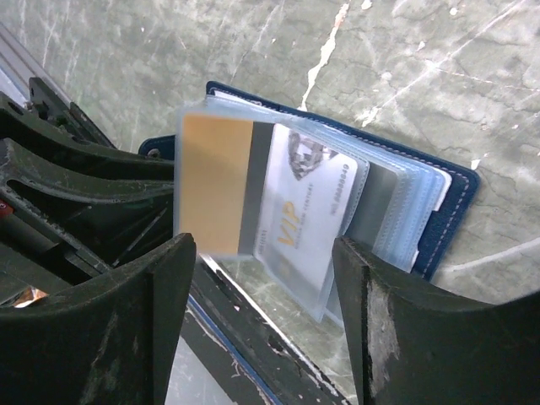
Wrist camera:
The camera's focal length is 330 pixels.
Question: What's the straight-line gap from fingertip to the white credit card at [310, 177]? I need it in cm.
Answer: 3.3 cm

